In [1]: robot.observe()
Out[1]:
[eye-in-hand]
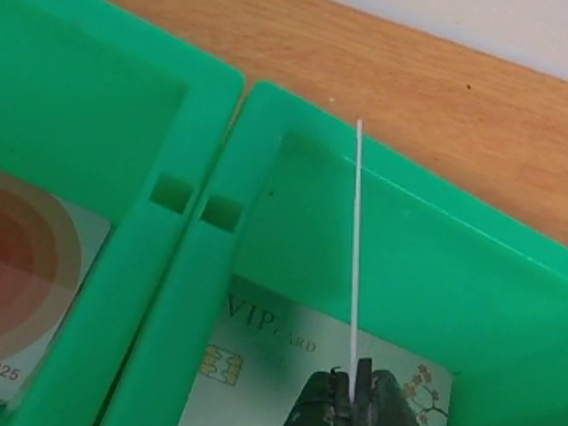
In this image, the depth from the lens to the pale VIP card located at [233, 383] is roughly 18.1 centimeters.
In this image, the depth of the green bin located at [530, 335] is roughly 17.6 centimeters.
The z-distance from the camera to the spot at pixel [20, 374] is 16.3 centimeters.
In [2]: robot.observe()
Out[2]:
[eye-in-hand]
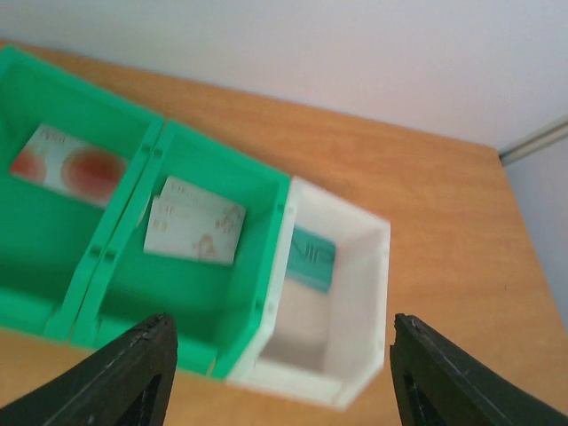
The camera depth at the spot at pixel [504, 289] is 54.3 centimeters.
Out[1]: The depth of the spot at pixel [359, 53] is 26.9 centimeters.
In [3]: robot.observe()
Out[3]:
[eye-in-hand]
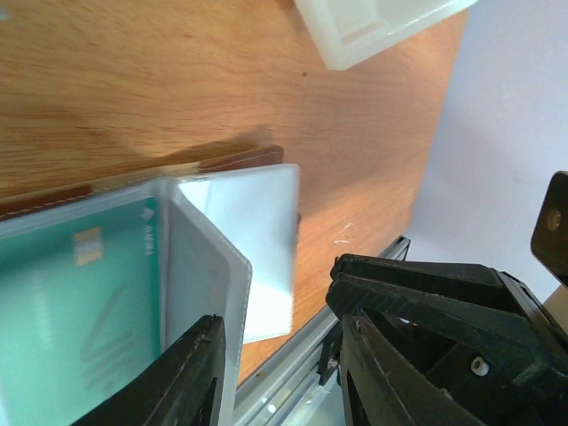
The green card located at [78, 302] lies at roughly 10.6 centimeters from the camera.
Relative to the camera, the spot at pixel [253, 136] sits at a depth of 17.4 centimeters.
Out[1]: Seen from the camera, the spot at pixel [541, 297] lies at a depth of 16.2 centimeters.
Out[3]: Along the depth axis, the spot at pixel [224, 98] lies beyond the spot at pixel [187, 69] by 2.1 centimeters.
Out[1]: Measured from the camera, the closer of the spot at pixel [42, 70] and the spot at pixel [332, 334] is the spot at pixel [42, 70].
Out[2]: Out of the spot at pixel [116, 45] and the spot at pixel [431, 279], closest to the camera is the spot at pixel [116, 45].
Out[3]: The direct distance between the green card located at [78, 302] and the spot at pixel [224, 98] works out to 9.5 centimeters.
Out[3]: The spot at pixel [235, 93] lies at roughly 15.4 centimeters from the camera.
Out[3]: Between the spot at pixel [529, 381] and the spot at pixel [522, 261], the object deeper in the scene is the spot at pixel [522, 261].
